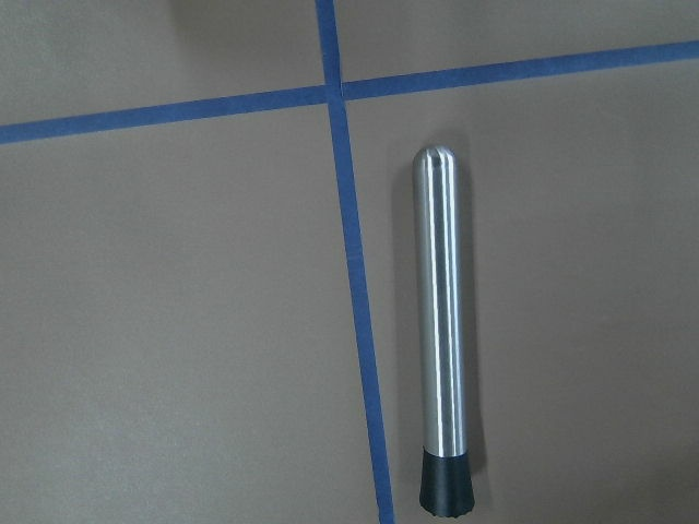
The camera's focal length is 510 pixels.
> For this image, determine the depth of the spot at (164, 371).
around 30.7 centimeters
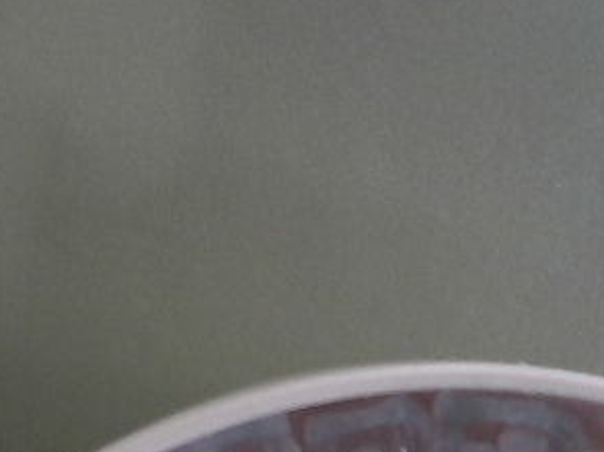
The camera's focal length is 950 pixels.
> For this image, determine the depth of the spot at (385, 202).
around 22.5 centimeters
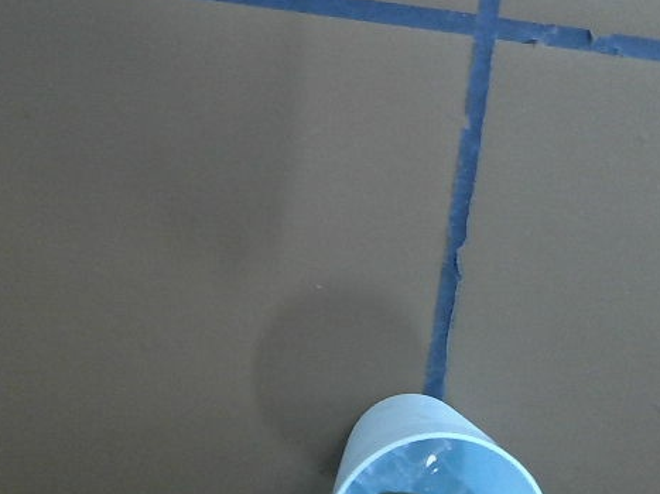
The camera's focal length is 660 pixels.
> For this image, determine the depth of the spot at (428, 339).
around 30.2 centimeters
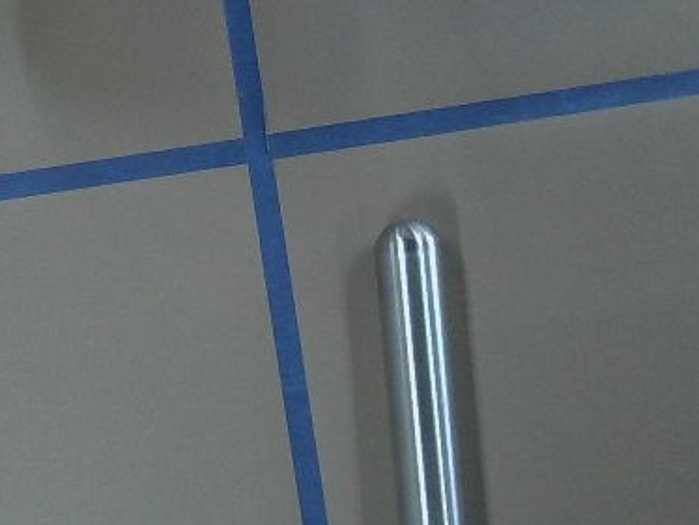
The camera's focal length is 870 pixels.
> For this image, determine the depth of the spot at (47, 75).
around 32.4 centimeters
